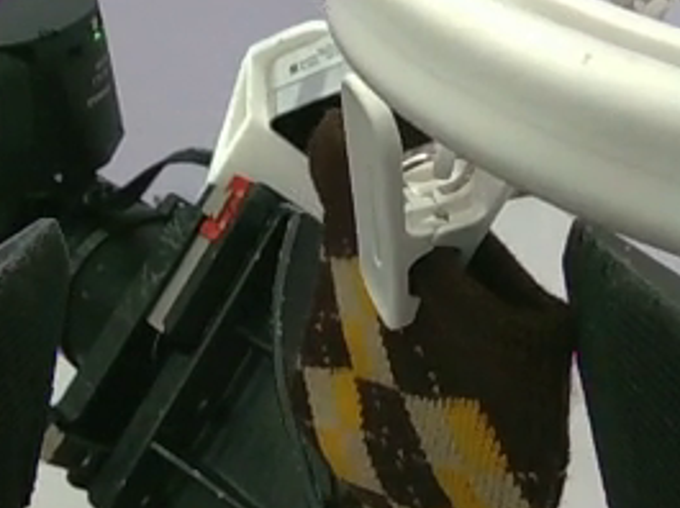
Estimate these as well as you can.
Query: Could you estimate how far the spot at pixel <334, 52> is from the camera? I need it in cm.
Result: 29.1
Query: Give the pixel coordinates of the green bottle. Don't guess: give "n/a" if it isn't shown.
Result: n/a
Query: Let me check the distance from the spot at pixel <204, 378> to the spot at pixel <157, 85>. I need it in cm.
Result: 58.8
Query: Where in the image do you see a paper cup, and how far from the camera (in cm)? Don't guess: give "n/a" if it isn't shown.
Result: n/a
